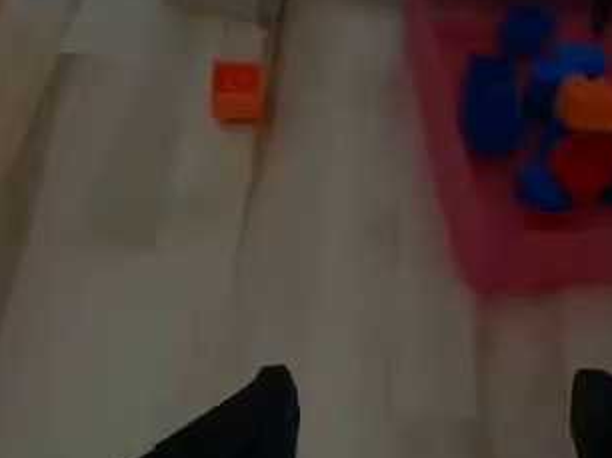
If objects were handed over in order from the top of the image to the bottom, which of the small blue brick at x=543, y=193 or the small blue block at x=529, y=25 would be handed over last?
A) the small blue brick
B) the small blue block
A
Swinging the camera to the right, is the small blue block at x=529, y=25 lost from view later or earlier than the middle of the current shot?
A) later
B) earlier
A
